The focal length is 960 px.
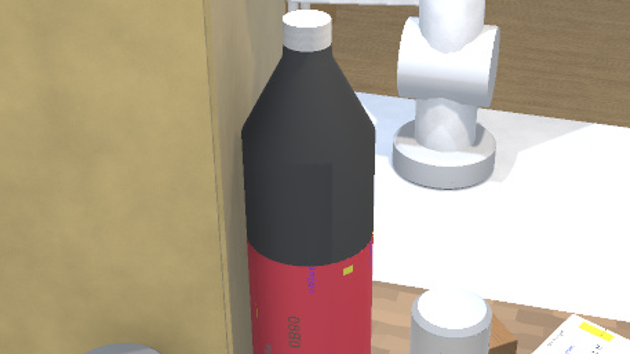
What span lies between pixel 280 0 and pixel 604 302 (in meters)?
0.391

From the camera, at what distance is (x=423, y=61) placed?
0.960 metres

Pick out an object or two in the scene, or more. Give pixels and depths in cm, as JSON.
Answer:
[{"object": "bottle", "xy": [310, 236], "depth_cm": 61.9}]

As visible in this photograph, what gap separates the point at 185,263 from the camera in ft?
2.032

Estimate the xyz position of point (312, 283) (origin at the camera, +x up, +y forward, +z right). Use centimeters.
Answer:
(-7.0, 63.8, -0.2)

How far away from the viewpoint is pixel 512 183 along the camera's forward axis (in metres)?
1.023

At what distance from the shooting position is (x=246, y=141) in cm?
61.4

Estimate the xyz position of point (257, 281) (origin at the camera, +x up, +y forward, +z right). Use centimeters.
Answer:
(-7.1, 66.1, -3.9)

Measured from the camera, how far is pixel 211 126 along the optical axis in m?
0.567

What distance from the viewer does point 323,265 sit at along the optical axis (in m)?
0.631

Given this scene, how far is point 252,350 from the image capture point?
713mm

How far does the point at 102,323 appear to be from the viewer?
651mm
